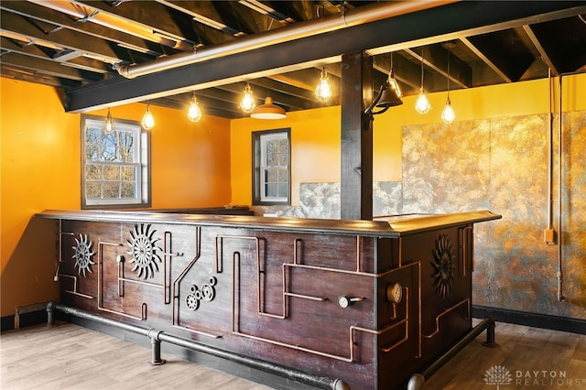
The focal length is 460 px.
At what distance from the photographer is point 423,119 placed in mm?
5602

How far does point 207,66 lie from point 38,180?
245 cm

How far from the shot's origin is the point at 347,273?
284 centimetres

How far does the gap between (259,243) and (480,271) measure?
3.05m

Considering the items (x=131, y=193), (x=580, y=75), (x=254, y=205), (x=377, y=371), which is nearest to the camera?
(x=377, y=371)

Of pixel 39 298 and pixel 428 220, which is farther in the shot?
pixel 39 298

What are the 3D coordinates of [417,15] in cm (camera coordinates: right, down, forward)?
(78, -112, 285)

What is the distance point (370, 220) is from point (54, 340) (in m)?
3.22

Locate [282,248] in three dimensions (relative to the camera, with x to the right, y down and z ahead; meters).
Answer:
(-0.07, 0.37, 3.14)

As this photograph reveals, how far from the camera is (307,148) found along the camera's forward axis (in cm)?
669

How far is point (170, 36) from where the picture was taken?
352 cm

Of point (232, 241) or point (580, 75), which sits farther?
point (580, 75)

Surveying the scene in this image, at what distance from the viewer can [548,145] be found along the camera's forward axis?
4727 mm

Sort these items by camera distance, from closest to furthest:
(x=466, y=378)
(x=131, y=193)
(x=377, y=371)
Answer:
(x=377, y=371) < (x=466, y=378) < (x=131, y=193)

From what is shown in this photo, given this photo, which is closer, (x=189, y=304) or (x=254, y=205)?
(x=189, y=304)

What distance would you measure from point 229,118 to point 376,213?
3.00m

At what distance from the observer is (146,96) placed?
4453 millimetres

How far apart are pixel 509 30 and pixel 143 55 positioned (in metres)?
3.41

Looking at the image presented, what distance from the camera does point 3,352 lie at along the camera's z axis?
394 cm

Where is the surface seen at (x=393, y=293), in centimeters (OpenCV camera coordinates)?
(61, 60, 279)

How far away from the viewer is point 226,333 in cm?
344

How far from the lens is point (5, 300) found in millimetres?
4680

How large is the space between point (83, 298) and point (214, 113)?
11.5 feet
